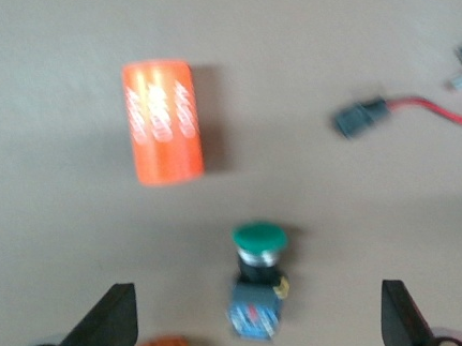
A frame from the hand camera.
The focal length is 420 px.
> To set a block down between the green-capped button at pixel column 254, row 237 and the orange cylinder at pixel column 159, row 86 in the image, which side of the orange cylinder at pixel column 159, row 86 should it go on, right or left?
right
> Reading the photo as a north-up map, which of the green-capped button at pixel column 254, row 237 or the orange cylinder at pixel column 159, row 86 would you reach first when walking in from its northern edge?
the orange cylinder
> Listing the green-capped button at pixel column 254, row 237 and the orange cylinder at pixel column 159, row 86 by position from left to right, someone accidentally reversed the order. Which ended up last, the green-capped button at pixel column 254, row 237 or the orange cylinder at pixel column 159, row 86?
the orange cylinder
